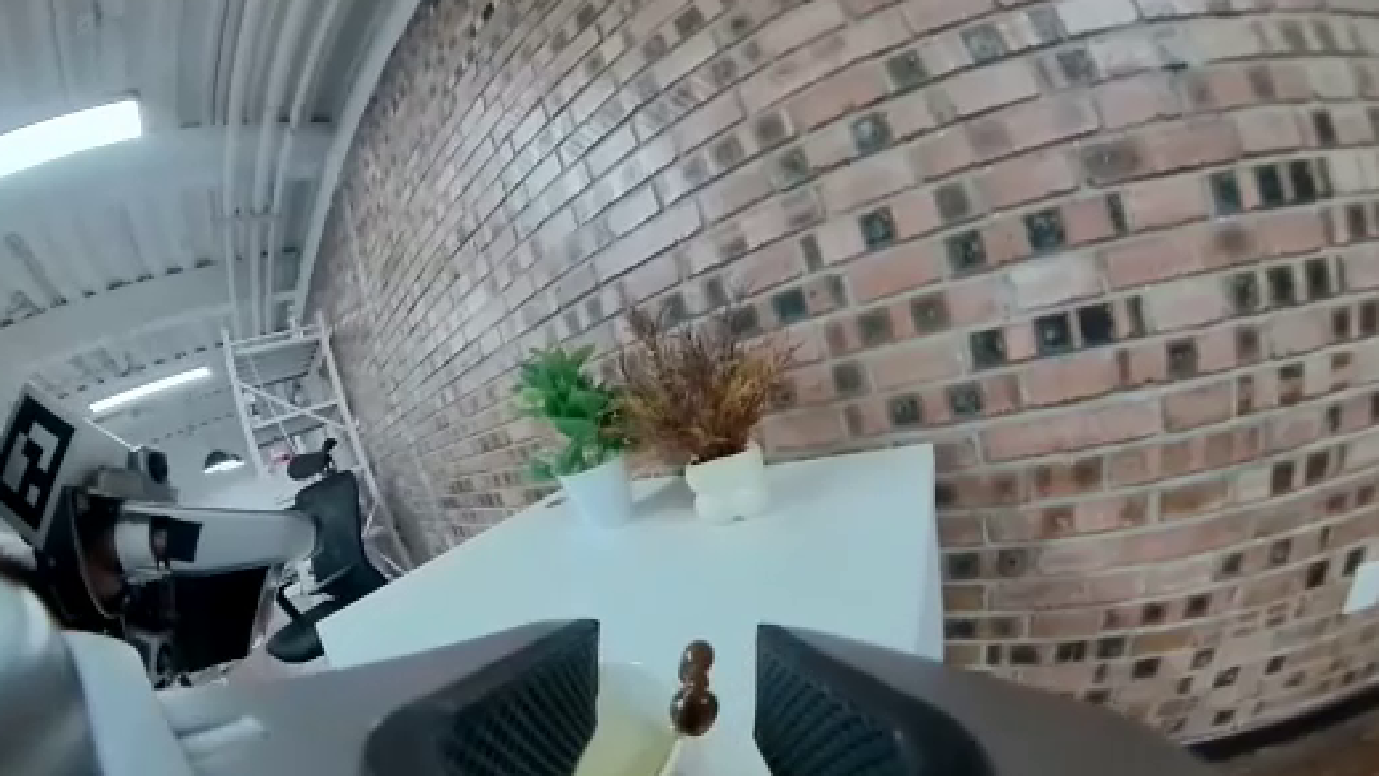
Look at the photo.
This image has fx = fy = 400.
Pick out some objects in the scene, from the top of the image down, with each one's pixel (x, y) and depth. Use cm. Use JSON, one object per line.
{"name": "green potted plant", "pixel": [556, 389], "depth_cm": 56.1}
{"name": "brown dried plant", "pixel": [692, 391], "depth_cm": 42.1}
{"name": "white flower pot", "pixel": [726, 490], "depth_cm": 46.0}
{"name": "white flower pot", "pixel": [601, 495], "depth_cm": 56.6}
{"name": "black office chair", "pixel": [344, 572], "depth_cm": 131.1}

